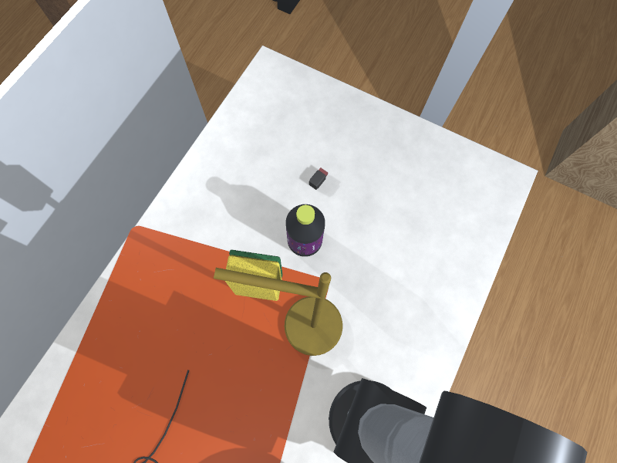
Which sits in front relative to the camera, the bottle at (305, 229) or the sponge at (256, 268)?
The sponge
Checking: how far is the plug at (318, 178) from my camera right now? Answer in millimetres. A rough figure will do. Write numbers in words.
Eight hundred sixty-nine millimetres
Along the camera's viewing axis, how much farther is pixel (378, 194) than pixel (178, 403)? Answer in millimetres. A rough figure will do. Write numbers in words.
One hundred thirty-five millimetres
Judging from the image, how far is the plug at (318, 178) from the bottle at (305, 229)? Answer in millimetres. A rough figure will do. Write numbers in words.
One hundred seventy-five millimetres
I'm trying to figure out if pixel (294, 57) or pixel (294, 226) is closer to the camera. Which?
Pixel (294, 226)
Length of the straight line joining the sponge at (256, 268) and pixel (378, 194)? Answer in millimetres. A rough figure will do. Write numbers in words.
Four hundred fifty-five millimetres
What's the length of the vector from pixel (225, 253) to pixel (294, 226)? Answer in millimetres. A rough figure will do. Write numbers in words.
One hundred seventy-seven millimetres
